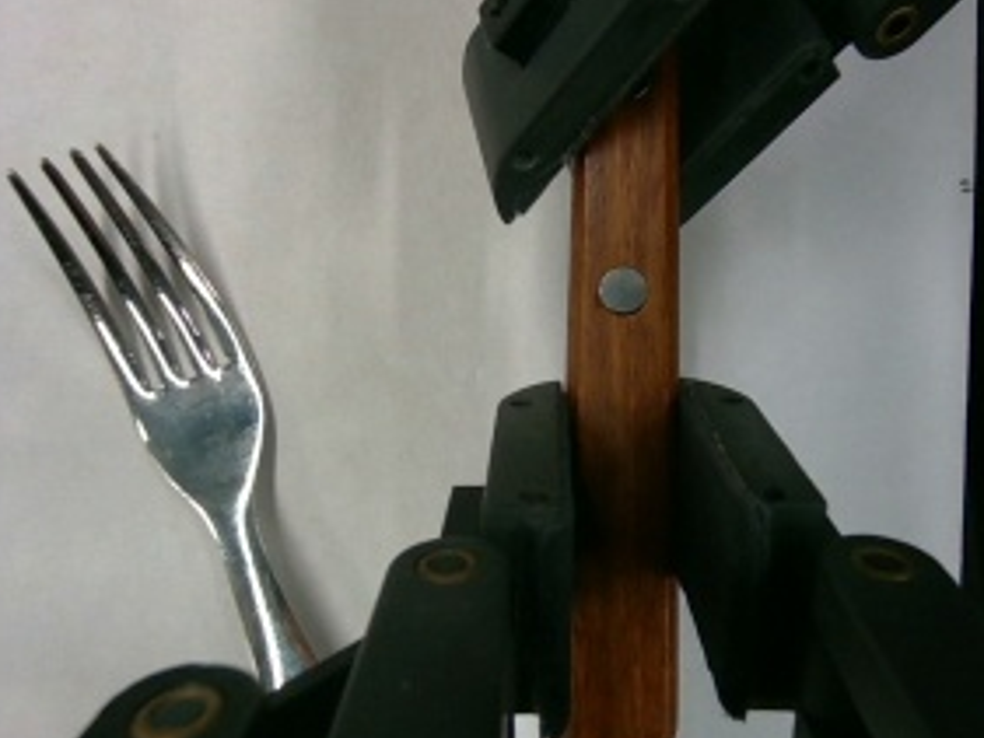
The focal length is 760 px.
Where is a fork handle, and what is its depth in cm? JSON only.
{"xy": [253, 575], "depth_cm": 14.5}
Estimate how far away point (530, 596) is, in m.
0.069
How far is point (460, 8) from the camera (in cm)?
14.8
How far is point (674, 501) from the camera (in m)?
0.088
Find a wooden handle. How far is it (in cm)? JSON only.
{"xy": [625, 173], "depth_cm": 8.6}
